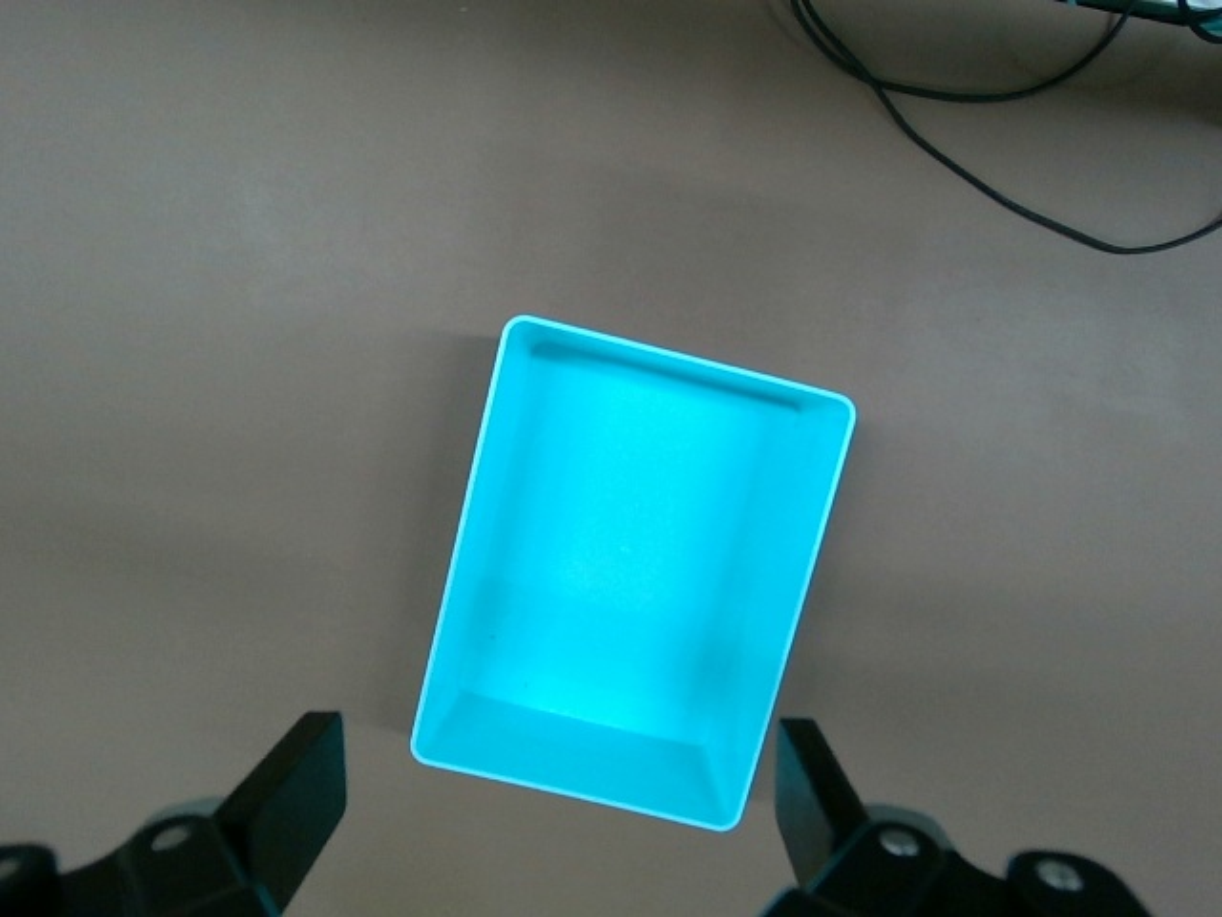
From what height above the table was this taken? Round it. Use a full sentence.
The camera is 59cm above the table.

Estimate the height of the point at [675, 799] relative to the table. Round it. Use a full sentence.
The point at [675, 799] is 10cm above the table.

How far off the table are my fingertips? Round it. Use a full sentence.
To bring its tips level with the table, the hand must descend 43cm.

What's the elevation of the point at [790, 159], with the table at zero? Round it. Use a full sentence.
The point at [790, 159] is 0cm above the table.

